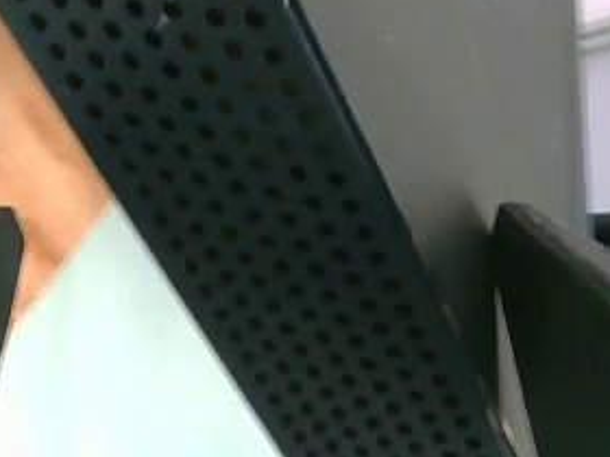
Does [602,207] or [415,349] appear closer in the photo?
[415,349]

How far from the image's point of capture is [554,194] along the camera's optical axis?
0.22m

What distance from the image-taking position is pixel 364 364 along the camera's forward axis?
140mm

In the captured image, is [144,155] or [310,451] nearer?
[144,155]

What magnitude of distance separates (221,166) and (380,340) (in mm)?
38

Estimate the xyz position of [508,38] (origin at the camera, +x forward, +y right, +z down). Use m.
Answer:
(0.216, 0.052, -0.049)

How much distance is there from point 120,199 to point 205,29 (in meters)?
0.04

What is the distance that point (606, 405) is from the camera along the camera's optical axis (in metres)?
0.10

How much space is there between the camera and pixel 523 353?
0.13 metres

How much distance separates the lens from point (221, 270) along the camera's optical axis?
0.14 metres

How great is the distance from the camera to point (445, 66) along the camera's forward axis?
158 millimetres

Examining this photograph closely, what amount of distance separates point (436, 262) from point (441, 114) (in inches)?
1.26

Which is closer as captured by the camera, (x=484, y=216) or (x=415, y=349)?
(x=415, y=349)

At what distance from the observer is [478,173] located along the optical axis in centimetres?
16.2

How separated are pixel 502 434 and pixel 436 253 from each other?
0.03m

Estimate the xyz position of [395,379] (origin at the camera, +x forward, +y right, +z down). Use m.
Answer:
(0.140, 0.014, 0.024)

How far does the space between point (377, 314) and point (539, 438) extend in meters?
0.03

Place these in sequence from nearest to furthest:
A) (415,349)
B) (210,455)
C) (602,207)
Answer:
(415,349)
(210,455)
(602,207)

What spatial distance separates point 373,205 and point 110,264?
433mm

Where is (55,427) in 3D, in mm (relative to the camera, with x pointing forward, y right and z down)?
(472, -136, 107)

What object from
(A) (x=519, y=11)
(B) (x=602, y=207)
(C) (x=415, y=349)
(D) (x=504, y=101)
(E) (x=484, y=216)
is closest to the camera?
(C) (x=415, y=349)

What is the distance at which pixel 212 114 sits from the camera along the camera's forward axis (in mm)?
116

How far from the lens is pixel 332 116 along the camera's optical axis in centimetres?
11.2
